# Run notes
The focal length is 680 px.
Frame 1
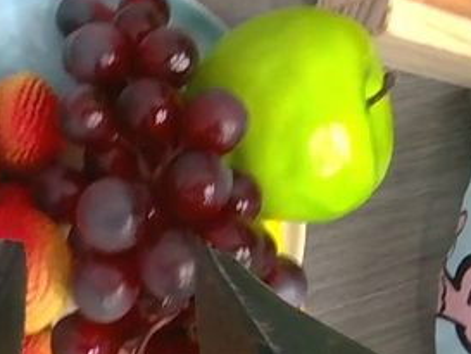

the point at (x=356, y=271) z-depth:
0.346 m
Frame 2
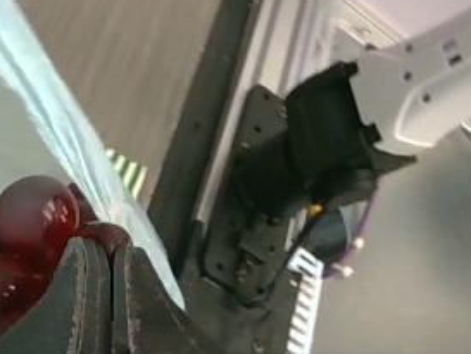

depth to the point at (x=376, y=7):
0.796 m
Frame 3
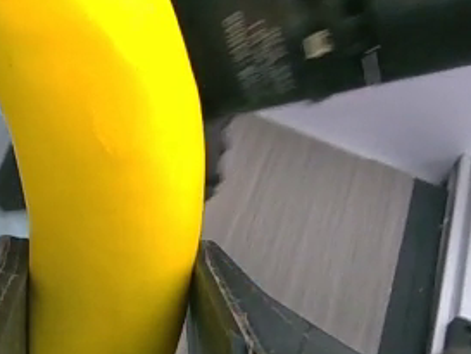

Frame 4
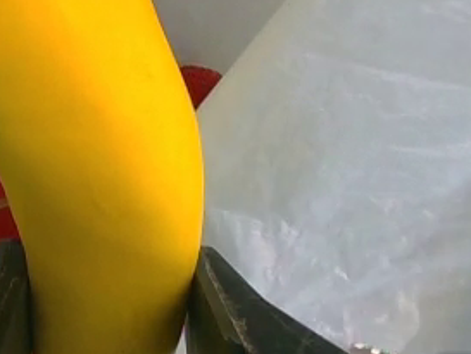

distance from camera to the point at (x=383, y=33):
0.248 m
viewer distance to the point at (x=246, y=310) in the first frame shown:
0.102 m
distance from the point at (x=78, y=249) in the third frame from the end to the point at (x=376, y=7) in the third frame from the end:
0.720 m
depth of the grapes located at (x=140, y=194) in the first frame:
0.183 m
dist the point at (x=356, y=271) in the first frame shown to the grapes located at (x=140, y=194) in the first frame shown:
0.188 m
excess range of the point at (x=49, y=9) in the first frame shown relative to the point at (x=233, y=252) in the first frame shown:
0.061 m
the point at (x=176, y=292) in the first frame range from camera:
0.181 m
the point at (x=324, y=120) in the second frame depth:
0.468 m
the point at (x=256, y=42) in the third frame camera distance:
0.204 m
